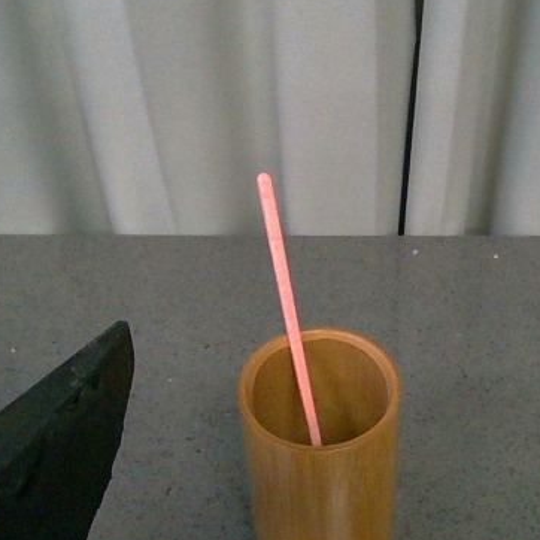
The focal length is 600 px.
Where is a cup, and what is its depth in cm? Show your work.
Location: (322, 500)
Edge pixels: (245, 442), (397, 442)
Size in the image = 397 − 245 = 152 px
True size ≈ 7.2 cm
Depth = focal length × true size / size in the image = 600 × 7.2 / 152 = 28.4 cm
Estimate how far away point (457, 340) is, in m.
0.50
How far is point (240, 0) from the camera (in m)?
0.55
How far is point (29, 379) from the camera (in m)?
0.47
